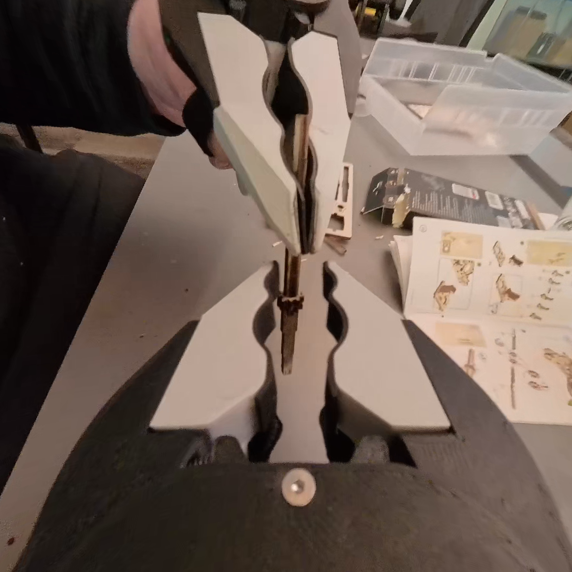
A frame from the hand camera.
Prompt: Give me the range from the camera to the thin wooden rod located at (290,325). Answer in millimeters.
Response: approx. 146 mm

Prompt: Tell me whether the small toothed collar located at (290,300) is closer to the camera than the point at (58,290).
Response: yes

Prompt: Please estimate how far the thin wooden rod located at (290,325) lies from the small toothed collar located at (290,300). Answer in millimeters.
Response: approx. 15 mm

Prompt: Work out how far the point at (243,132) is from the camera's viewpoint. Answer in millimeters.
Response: approx. 114 mm

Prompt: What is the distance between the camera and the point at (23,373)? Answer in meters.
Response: approx. 0.191 m

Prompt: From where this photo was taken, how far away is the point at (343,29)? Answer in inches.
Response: approx. 5.4 in

